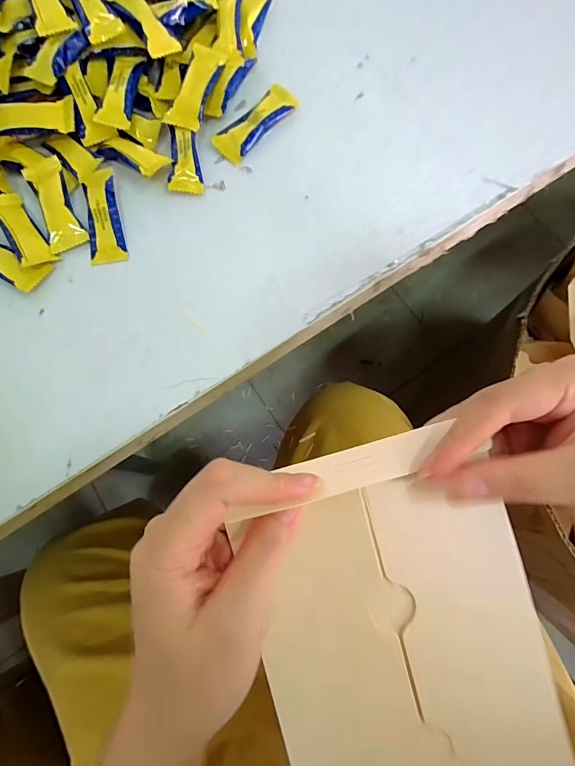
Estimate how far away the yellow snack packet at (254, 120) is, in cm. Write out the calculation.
Opposite edges: (220, 155), (288, 90)
True size ≈ 7.0 cm
Size in the image = sqrt((288 - 220)^2 + (155 - 90)^2) = 94 px
Focal length ≈ 390 px
Depth = focal length * true size / size in the image = 390 * 7.0 / 94 = 29.0 cm
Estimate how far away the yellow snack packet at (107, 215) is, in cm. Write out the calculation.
Opposite edges: (92, 172), (111, 264)
True size ≈ 6.6 cm
Size in the image = sqrt((111 - 92)^2 + (264 - 172)^2) = 94 px
Depth = focal length * true size / size in the image = 390 * 6.6 / 94 = 27.4 cm
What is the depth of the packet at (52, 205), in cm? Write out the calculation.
Opposite edges: (41, 155), (77, 247)
True size ≈ 6.9 cm
Size in the image = sqrt((77 - 41)^2 + (247 - 155)^2) = 99 px
Depth = focal length * true size / size in the image = 390 * 6.9 / 99 = 27.2 cm
